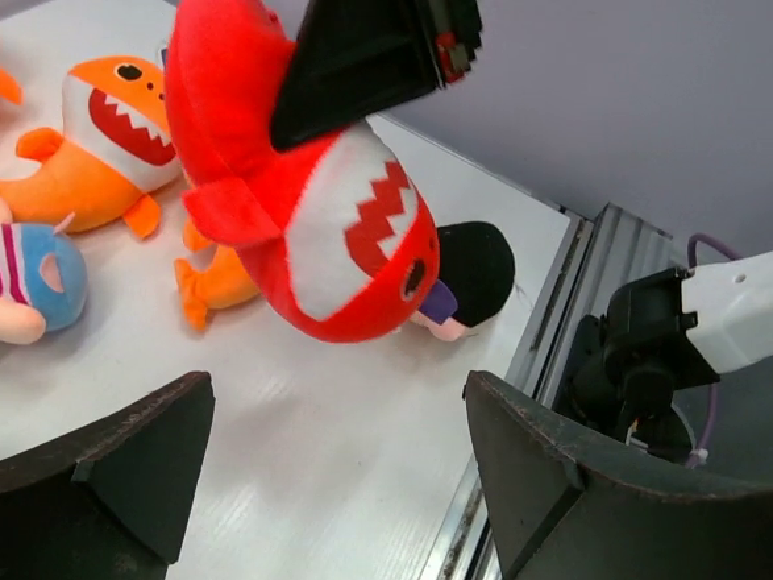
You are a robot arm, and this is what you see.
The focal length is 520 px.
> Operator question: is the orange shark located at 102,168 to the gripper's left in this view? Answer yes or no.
Yes
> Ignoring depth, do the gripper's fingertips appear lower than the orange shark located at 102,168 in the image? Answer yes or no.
Yes
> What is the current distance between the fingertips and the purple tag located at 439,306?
About 18 centimeters
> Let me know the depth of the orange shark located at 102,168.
About 44 centimeters
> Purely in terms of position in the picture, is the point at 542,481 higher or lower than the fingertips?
Lower
